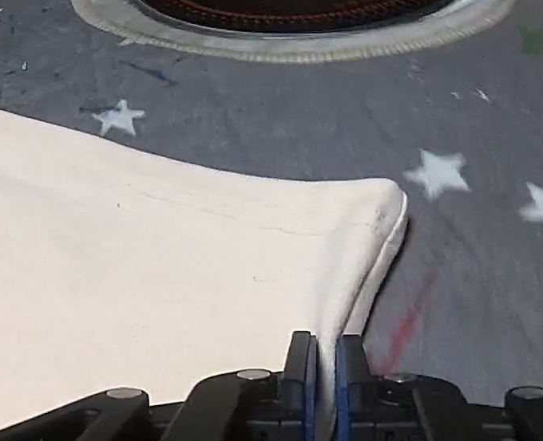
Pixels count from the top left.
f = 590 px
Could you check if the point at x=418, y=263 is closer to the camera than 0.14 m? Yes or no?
no

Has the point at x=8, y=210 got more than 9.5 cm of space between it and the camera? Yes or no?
yes

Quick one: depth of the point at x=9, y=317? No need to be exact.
19 cm

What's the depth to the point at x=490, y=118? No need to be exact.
24 cm

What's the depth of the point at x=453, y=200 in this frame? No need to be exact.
21 cm

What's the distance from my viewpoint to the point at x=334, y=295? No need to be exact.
17 cm

